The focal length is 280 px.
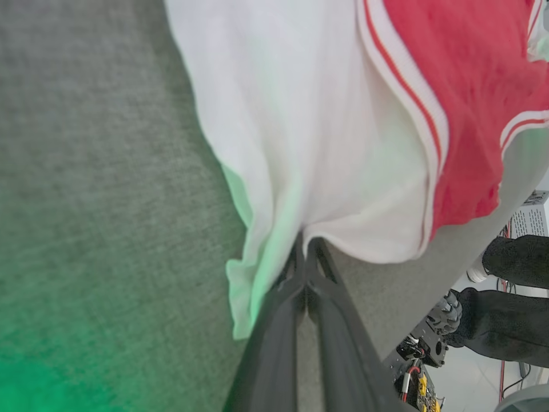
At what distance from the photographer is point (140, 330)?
7.5 centimetres

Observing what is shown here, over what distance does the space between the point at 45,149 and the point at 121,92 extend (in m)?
0.019

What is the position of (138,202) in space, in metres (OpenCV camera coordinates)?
(-0.033, -0.001, 0.072)

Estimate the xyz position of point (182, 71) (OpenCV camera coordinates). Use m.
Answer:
(-0.023, -0.033, 0.071)

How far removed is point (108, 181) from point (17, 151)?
0.016 metres

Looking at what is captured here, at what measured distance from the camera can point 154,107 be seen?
69mm

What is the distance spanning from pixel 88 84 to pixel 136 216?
0.101 feet

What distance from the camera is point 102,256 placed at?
0.069 m

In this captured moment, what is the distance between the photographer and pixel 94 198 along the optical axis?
2.55 inches

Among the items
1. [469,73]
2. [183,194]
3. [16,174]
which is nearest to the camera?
[16,174]

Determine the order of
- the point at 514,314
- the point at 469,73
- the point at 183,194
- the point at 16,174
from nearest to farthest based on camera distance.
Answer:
the point at 16,174 < the point at 183,194 < the point at 469,73 < the point at 514,314

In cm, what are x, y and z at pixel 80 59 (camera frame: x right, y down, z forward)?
(-4.0, -3.1, 6.0)

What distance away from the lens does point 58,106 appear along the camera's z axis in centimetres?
5.9

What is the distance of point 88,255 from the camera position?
0.068 metres

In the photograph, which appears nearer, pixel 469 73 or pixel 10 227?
pixel 10 227

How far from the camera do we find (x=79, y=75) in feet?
0.197

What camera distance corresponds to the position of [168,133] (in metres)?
0.073

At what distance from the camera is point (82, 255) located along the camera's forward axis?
0.067 meters

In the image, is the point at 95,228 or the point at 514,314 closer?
the point at 95,228
